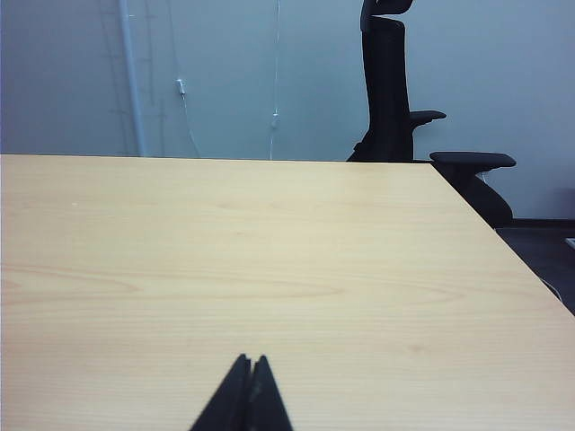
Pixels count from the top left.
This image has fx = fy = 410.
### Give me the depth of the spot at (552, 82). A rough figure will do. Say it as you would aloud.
One hundred seventy-eight centimetres

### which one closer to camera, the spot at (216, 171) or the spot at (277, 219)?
The spot at (277, 219)

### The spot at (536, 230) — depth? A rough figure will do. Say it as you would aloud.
Two hundred eight centimetres

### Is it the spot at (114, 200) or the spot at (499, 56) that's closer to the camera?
The spot at (114, 200)

